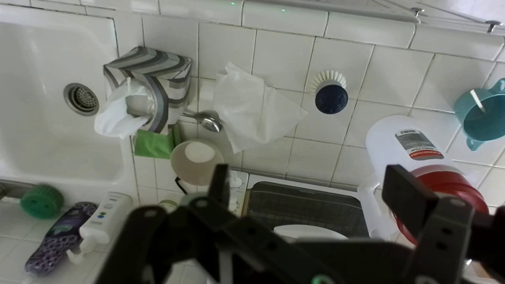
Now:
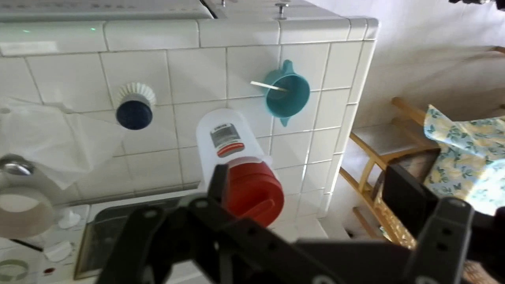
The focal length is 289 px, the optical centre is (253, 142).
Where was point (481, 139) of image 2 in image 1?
out of view
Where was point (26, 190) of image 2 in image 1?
[209, 144]
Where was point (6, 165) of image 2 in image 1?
[204, 119]
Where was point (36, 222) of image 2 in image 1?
[206, 174]
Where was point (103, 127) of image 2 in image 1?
[287, 106]
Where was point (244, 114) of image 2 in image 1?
[423, 127]
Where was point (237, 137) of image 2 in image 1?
[431, 145]
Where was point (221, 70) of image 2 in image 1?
[419, 76]
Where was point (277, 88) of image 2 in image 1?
[481, 107]
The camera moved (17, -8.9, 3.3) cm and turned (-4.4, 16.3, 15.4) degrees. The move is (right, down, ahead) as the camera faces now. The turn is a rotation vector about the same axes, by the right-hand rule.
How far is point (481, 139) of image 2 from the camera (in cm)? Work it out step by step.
Match in image 1: out of view, so can't triangulate
Depth ≈ 152.8 cm
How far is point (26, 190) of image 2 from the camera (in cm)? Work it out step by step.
Match in image 1: (209, 144)
Lens distortion: small
Corrected for the turn = (209, 144) rotated by (4.4, -16.3, -15.4) degrees = (119, 145)
Disparity in x = 119 − 26 = 93 px
Pixels from centre = 119 − 253 = -134 px
Depth = (focal length × move right − pixels from centre × move ahead) / disparity = (289 × 17 − (-134) × 3.3) / 93 = (4913 − (-442.2)) / 93 = 5355.2 / 93 = 57.6 cm
